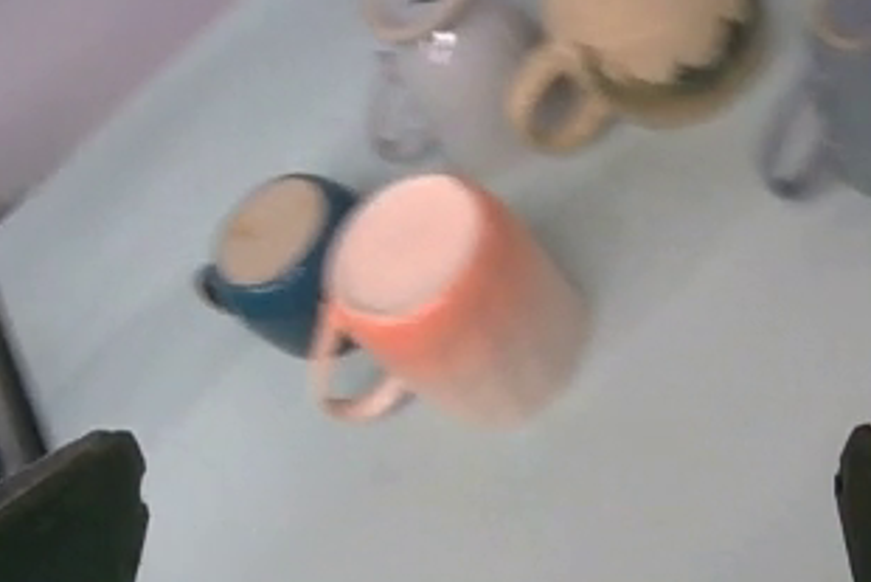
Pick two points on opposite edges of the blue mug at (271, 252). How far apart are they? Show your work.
Actual size ≈ 7.9 cm
Endpoints: (247, 327), (297, 175)
Apparent size = sqrt((297 - 247)^2 + (327 - 175)^2) = 160 px
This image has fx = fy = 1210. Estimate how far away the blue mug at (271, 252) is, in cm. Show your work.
Depth = focal length * actual size / apparent size = 1210 * 7.9 / 160 = 59.7 cm
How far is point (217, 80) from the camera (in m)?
0.79
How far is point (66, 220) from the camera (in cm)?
79.8
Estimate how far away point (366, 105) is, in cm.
70.3
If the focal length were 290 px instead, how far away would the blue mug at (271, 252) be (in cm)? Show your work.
Depth = focal length * actual size / apparent size = 290 * 7.9 / 160 = 14.3 cm
